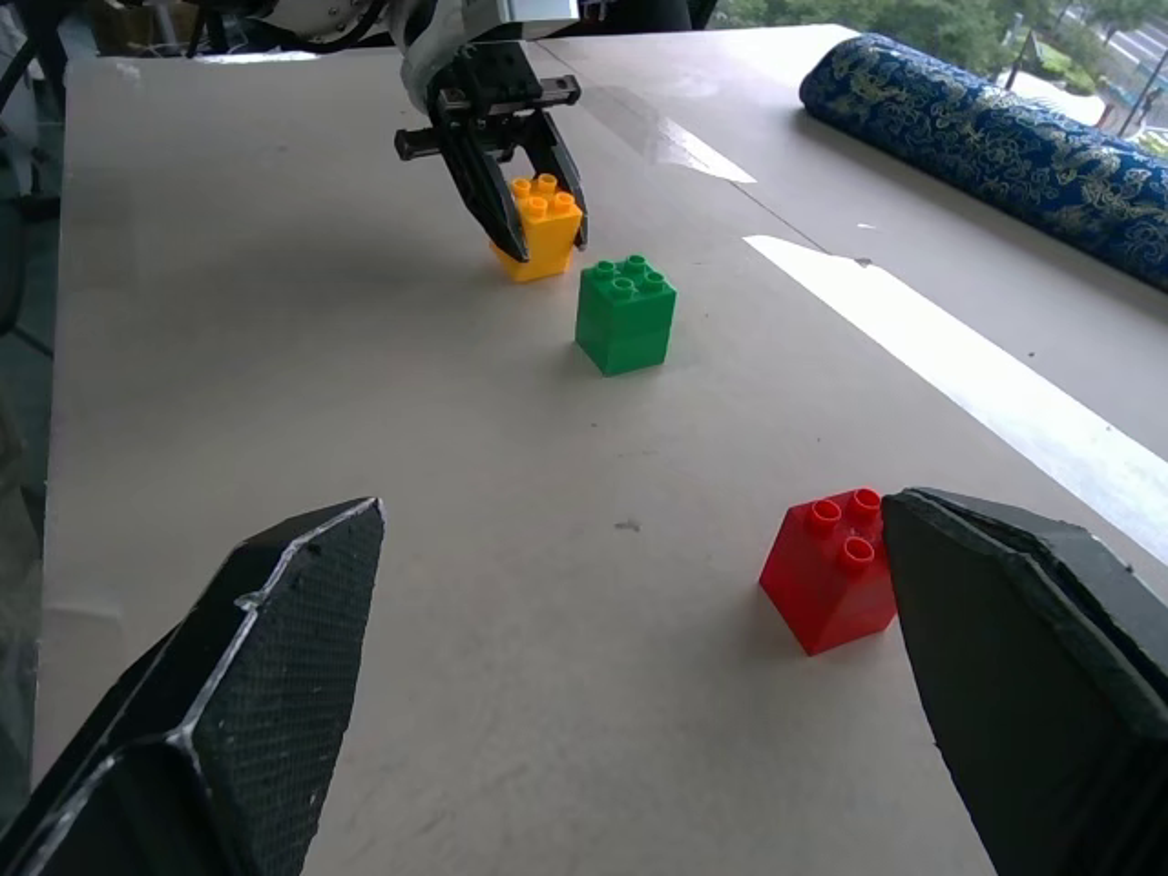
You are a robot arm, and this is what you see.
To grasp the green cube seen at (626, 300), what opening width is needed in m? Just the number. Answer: 0.040
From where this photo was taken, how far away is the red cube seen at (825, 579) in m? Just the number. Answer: 0.202
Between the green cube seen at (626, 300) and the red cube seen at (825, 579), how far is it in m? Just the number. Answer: 0.138
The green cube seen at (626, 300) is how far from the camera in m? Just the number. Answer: 0.288
